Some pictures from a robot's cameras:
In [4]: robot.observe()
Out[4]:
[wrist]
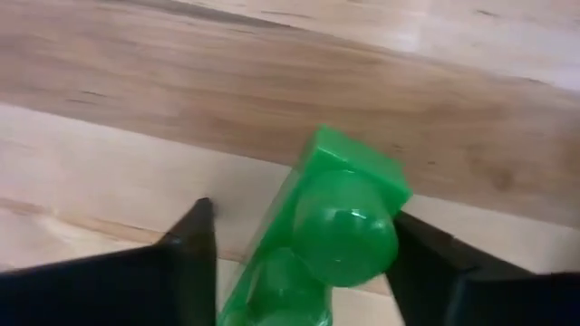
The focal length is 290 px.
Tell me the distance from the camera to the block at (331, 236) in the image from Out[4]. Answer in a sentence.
The estimated depth of the block at (331, 236) in the image from Out[4] from the camera is 0.069 m.

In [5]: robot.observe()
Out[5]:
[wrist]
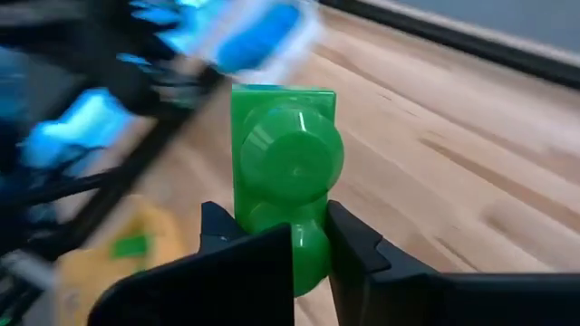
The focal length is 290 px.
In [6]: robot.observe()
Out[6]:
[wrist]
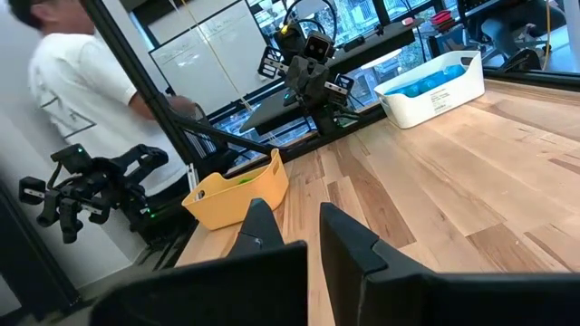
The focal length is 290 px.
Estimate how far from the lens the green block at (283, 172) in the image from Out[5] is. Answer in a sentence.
The camera sees the green block at (283, 172) in the image from Out[5] at a depth of 0.083 m.

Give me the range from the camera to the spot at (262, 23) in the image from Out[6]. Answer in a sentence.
Seen from the camera, the spot at (262, 23) in the image from Out[6] lies at a depth of 3.193 m.

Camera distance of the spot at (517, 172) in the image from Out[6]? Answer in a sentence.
Looking through the camera, the spot at (517, 172) in the image from Out[6] is about 0.347 m away.

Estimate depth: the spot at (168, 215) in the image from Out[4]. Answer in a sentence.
The distance from the camera to the spot at (168, 215) in the image from Out[4] comes out to 0.118 m.

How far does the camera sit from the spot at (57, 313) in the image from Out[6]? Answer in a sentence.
The depth of the spot at (57, 313) in the image from Out[6] is 2.550 m.

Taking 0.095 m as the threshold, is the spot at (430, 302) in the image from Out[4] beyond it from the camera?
nope

